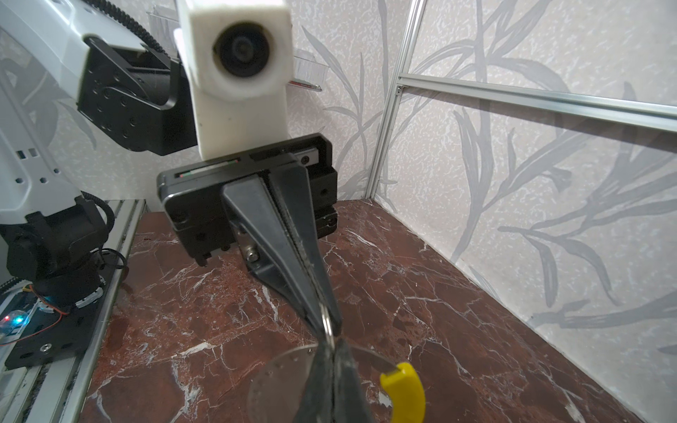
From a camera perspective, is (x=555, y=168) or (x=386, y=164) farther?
(x=386, y=164)

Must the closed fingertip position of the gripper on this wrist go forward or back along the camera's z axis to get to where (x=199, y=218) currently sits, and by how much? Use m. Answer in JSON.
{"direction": "forward", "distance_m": 0.029}

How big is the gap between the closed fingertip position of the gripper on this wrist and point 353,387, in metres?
0.029

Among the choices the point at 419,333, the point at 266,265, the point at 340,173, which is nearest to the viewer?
the point at 266,265

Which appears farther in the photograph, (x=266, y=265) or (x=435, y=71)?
(x=435, y=71)

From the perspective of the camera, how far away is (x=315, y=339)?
0.381 meters

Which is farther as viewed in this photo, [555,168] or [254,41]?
[555,168]

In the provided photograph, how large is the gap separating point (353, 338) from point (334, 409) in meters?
0.364

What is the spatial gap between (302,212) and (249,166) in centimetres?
3.9

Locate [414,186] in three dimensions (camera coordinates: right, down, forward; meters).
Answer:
(0.274, -0.081, 0.773)

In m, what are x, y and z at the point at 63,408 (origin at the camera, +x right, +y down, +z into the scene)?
(-0.295, 0.202, 0.262)

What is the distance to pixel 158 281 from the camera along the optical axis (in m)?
0.424

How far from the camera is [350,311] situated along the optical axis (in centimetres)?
44.1

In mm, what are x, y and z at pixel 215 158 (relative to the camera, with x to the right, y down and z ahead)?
(-65, -29, 136)

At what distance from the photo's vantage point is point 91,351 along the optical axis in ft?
1.020

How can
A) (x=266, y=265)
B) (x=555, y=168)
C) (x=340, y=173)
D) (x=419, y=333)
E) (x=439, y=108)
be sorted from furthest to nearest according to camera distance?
(x=340, y=173) > (x=439, y=108) > (x=555, y=168) > (x=419, y=333) > (x=266, y=265)

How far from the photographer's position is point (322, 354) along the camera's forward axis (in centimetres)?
8.0

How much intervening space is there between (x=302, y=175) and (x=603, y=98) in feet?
1.799

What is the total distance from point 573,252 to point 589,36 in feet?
1.182

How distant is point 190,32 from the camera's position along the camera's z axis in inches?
3.10

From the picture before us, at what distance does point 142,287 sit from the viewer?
407mm

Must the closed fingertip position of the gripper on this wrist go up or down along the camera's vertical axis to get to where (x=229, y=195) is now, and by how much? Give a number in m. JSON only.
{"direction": "up", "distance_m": 0.059}

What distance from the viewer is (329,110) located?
2.458 ft

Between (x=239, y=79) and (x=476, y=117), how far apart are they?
65.8 cm

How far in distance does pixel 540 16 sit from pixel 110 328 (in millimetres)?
908

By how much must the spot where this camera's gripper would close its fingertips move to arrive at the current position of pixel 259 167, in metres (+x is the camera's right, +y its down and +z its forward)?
(-0.037, -0.073, 0.034)

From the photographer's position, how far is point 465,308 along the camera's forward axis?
49.8 cm
